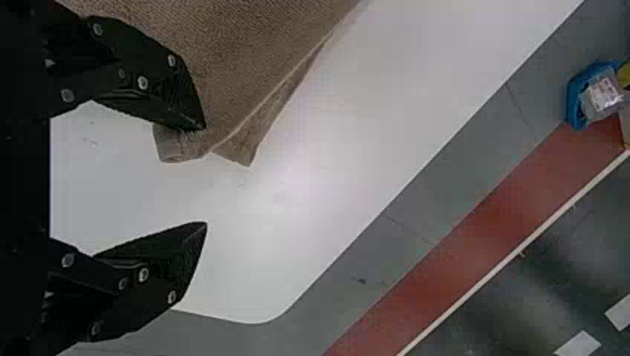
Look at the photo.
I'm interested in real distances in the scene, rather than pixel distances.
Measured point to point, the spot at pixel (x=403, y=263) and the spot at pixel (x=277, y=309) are 1.7 m apart.
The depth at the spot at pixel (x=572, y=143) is 1.9 m.
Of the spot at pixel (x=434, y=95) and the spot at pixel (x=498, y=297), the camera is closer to the spot at pixel (x=434, y=95).
